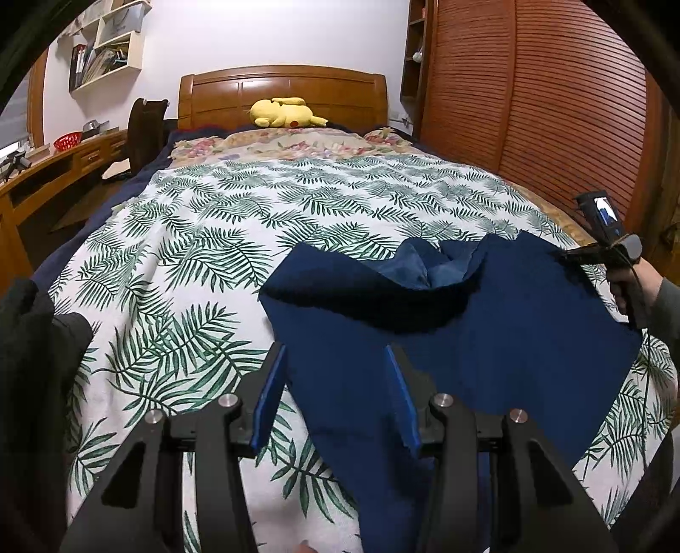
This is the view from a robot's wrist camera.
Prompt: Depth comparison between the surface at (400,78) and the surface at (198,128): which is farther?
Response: The surface at (400,78).

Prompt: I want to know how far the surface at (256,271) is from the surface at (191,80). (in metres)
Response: About 1.704 meters.

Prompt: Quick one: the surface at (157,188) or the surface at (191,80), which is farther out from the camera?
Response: The surface at (191,80).

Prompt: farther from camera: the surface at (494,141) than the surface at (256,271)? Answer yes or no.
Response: Yes.

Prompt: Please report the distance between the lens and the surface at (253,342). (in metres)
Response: About 0.217 meters.

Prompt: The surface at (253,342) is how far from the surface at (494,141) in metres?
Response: About 1.236 meters.

